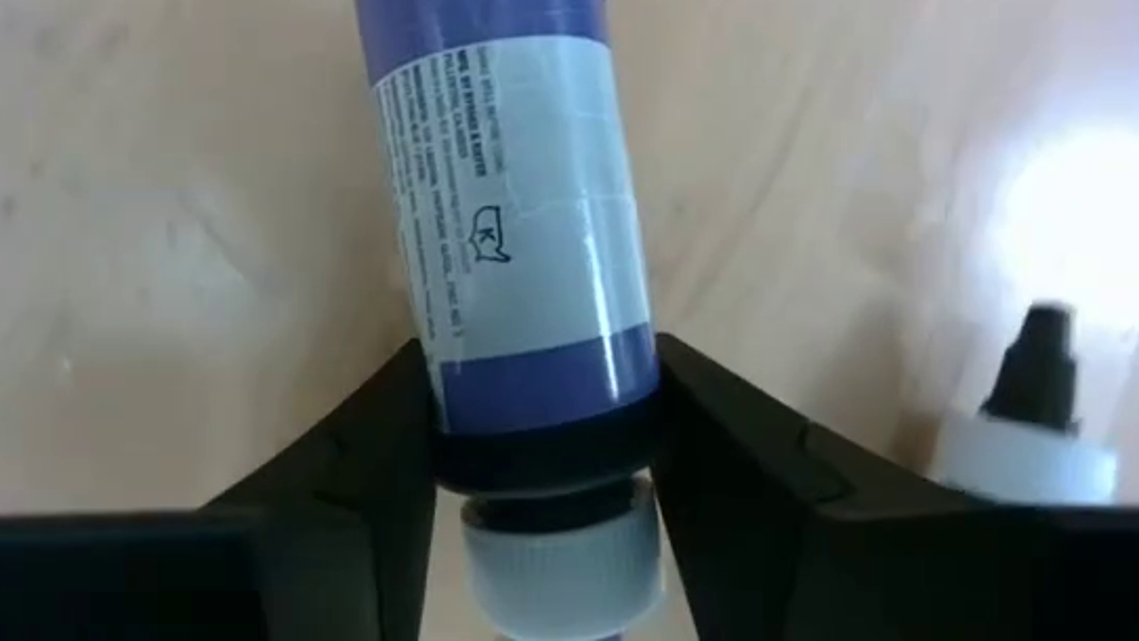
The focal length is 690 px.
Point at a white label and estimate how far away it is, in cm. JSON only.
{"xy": [501, 108], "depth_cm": 8.0}
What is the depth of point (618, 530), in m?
0.085
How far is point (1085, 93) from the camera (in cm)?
16.1
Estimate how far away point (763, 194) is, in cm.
14.2
